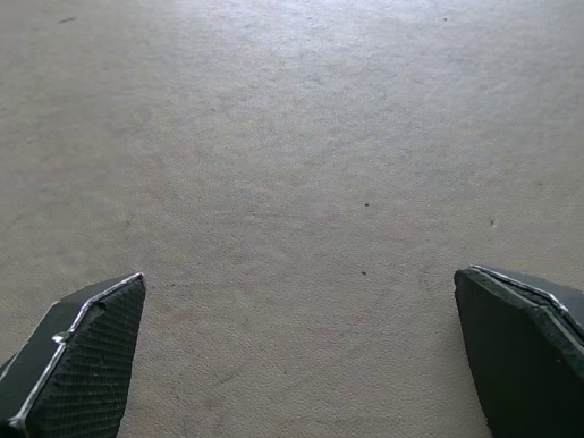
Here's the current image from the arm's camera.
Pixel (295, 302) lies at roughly 4.2 inches from the camera.
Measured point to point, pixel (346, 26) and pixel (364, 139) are 3.3 inches apart.
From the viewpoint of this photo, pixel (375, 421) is 3.5 inches away.
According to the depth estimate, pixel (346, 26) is 8.2 inches from the camera.
